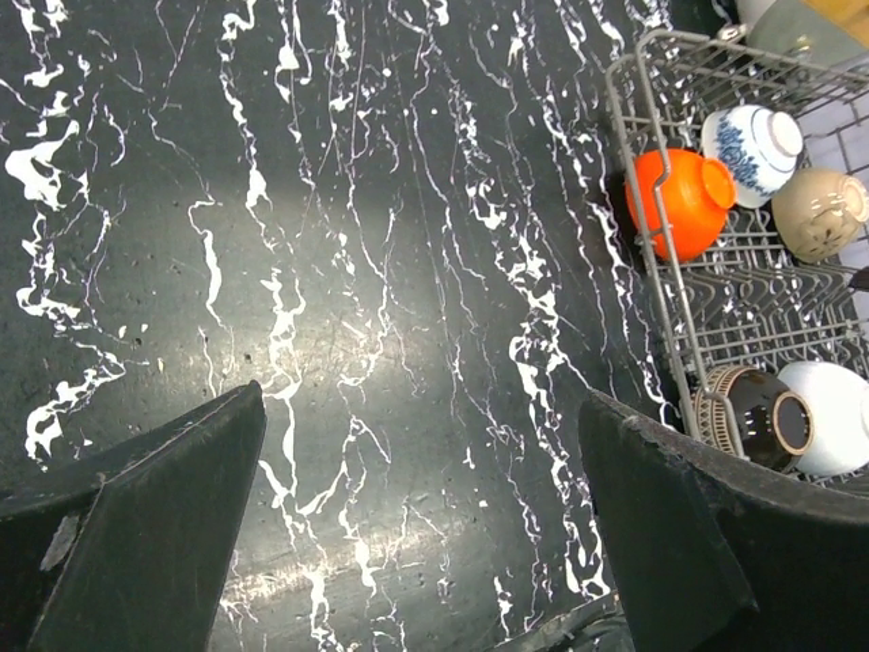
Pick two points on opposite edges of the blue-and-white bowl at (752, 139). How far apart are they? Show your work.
Physical span ≈ 9.7 cm
Opposite edges: (729, 109), (782, 185)
Span in the image = √((782 − 729)² + (185 − 109)²) = 93 px
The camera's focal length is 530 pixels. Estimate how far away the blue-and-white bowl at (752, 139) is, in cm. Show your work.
Depth = focal length × physical span ÷ span in the image = 530 × 9.7 ÷ 93 = 55.3 cm
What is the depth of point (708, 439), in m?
0.45
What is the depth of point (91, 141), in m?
0.32
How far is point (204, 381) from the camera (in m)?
0.32
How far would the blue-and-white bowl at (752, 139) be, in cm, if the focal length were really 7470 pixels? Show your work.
Depth = focal length × physical span ÷ span in the image = 7470 × 9.7 ÷ 93 = 779.1 cm
